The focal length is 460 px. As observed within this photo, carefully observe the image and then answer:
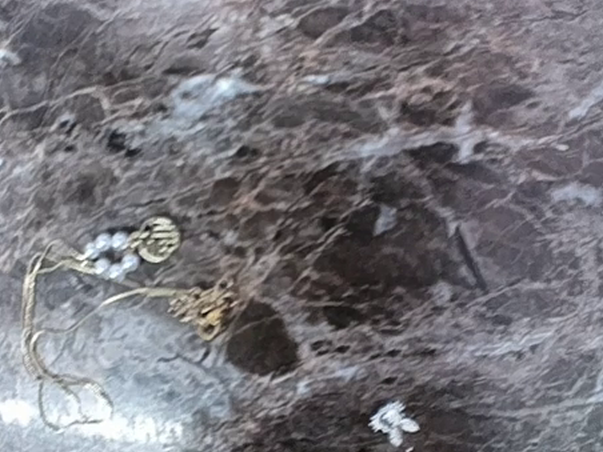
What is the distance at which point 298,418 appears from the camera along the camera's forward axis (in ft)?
0.318

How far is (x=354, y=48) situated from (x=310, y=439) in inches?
3.44

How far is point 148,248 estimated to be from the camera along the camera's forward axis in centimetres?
9.5

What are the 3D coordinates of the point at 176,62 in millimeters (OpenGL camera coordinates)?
(-27, 36, -94)

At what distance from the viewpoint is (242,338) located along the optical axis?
0.096 metres

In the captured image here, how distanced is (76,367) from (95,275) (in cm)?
2.4

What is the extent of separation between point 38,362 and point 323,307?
71mm

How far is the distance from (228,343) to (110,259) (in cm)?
3.2

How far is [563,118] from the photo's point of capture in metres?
0.094

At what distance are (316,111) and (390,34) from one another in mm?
24

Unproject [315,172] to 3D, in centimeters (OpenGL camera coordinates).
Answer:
(0.3, 1.1, -9.5)

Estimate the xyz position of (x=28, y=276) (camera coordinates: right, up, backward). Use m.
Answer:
(-0.065, -0.012, -0.095)

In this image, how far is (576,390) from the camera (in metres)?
0.097

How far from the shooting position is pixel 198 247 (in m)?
0.095

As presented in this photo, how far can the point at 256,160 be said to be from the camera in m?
0.095

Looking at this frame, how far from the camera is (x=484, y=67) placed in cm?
9.4

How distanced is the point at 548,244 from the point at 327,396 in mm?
61

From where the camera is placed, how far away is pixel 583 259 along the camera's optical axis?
0.313 ft
